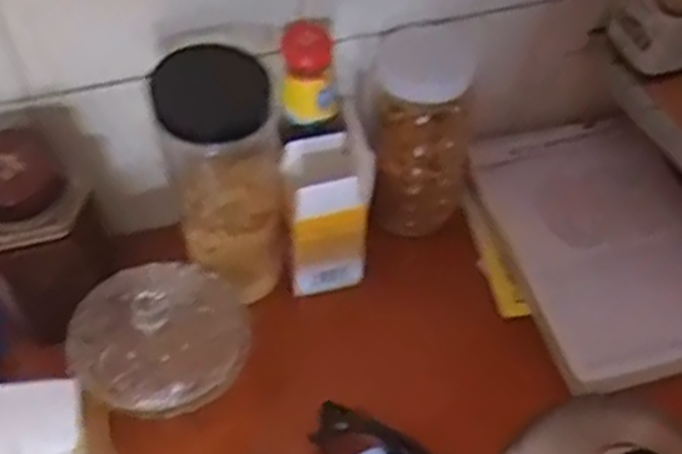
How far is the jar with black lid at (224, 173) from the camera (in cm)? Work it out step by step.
Opposite edges: (201, 43), (252, 304)
Real size ≈ 19.7 cm
Size in pixels = √((252 - 201)² + (304 - 43)²) = 266 px
Focal length ≈ 870 px
Distance = focal length · real size / size in pixels = 870 · 19.7 / 266 = 64.4 cm
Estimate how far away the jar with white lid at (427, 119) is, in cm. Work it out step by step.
Opposite edges: (426, 28), (406, 237)
Real size ≈ 17.1 cm
Size in pixels = √((426 - 406)² + (237 - 28)²) = 210 px
Distance = focal length · real size / size in pixels = 870 · 17.1 / 210 = 70.8 cm
